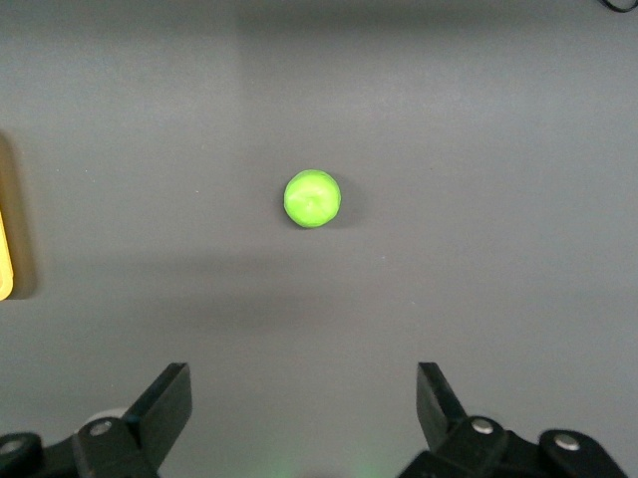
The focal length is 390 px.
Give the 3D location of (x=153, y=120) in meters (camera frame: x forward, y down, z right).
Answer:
(0.548, -0.171, -0.241)

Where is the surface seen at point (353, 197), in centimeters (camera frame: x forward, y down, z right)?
(56.8, -6.3, 4.7)

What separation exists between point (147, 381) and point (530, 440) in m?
0.668

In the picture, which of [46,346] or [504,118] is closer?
[504,118]

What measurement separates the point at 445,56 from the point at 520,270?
33.3 centimetres

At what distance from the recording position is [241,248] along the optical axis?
591mm

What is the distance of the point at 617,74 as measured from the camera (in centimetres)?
51.7

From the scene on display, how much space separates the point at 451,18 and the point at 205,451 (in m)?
0.794

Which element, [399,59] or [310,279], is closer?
[399,59]

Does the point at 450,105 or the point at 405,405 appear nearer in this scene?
the point at 450,105

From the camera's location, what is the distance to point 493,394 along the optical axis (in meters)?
0.641

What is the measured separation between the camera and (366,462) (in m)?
0.682

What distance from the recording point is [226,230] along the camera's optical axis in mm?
585

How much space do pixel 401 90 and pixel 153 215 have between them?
1.333 feet

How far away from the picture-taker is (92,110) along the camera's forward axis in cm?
54.7

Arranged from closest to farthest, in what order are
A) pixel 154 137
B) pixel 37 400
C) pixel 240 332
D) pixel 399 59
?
pixel 399 59
pixel 154 137
pixel 240 332
pixel 37 400

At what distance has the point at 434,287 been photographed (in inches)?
23.55

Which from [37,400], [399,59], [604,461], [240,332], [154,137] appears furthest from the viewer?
[37,400]

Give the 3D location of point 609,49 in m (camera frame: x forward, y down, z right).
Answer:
(0.510, -0.255, 0.384)

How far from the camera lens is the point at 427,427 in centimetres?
13.6

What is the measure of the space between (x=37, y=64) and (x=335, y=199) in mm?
458

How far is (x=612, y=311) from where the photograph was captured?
1.966 feet
